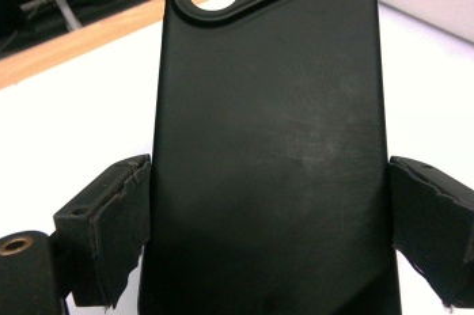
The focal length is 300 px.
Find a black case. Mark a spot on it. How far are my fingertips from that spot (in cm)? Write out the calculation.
Where the fingertips would meet: at (265, 182), depth ≈ 11.4 cm
Black case: at (269, 254), depth ≈ 9.0 cm
Ahead = object depth − fingertip depth = 9.0 − 11.4 = -2.4 cm
Right of the fingertips ≈ -0.1 cm
Down from the fingertips ≈ 2.0 cm
Total distance = √(ahead² + right² + down²) = √((-2.4)² + (-0.1)² + 2.0²) = 3.1 cm
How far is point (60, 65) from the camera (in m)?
0.313
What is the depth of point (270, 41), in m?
0.103
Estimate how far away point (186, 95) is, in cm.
10.2
